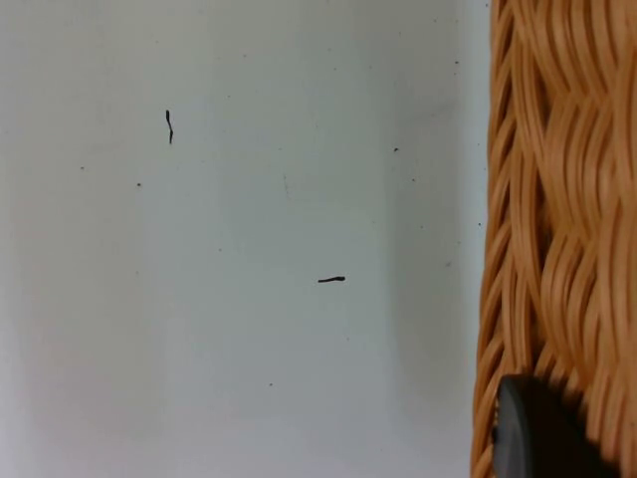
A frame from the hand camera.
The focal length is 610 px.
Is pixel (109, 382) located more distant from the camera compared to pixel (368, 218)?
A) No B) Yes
A)

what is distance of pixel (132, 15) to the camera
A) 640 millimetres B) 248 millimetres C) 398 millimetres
B)

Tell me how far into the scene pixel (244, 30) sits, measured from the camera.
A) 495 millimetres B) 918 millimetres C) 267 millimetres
C)

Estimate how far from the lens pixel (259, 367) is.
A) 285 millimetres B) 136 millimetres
A)

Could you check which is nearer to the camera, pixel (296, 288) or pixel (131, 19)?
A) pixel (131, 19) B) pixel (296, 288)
A)

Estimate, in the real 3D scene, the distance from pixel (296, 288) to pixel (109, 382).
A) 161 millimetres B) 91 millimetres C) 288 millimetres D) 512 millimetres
B)

